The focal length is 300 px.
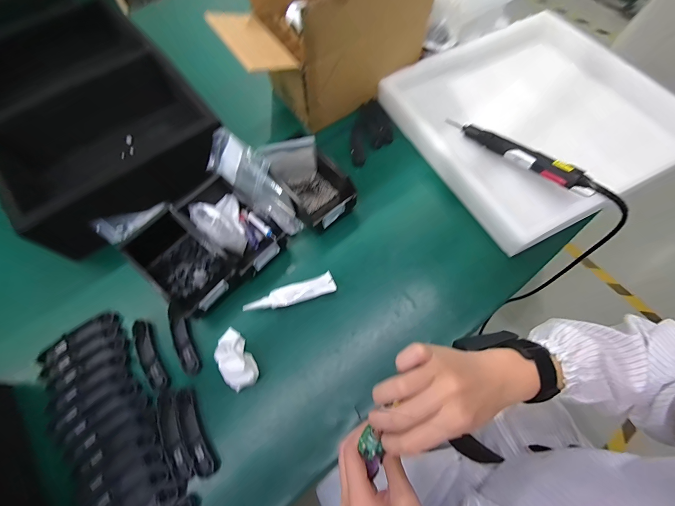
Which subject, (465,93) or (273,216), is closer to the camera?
(273,216)

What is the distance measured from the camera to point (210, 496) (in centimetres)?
40.8

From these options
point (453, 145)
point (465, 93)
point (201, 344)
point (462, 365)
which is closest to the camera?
point (462, 365)

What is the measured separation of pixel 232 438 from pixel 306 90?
1.984 ft

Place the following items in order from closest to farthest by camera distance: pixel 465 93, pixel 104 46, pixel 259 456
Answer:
pixel 259 456 < pixel 465 93 < pixel 104 46

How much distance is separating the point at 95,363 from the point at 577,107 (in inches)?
41.16

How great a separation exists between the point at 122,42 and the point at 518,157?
3.623ft

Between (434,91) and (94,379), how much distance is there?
822mm

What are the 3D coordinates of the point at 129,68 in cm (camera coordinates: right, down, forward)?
(-44.0, -39.0, 62.3)

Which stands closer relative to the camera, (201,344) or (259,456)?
(259,456)

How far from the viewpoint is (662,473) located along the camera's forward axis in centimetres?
23.0

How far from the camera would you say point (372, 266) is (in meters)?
0.533

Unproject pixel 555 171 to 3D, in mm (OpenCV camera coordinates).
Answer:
(383, -142, 518)

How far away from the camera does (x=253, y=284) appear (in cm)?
56.5

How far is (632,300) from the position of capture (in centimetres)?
124.8

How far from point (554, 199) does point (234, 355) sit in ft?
1.949

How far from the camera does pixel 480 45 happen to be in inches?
26.83

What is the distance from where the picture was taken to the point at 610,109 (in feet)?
2.069

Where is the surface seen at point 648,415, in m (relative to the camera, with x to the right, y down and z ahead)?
(0.308, 0.161, 0.293)

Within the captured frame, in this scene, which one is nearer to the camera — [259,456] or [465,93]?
[259,456]

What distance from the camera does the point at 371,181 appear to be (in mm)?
622

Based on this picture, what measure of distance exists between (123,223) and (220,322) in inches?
9.42

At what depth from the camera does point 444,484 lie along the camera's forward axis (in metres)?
0.390
